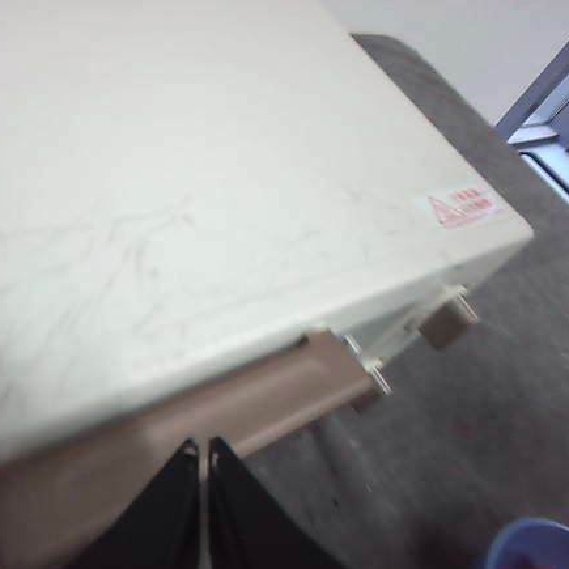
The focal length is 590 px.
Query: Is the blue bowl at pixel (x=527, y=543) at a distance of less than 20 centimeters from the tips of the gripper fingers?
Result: No.
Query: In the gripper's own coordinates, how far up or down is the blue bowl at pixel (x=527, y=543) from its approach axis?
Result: Down by 20.9 centimeters.
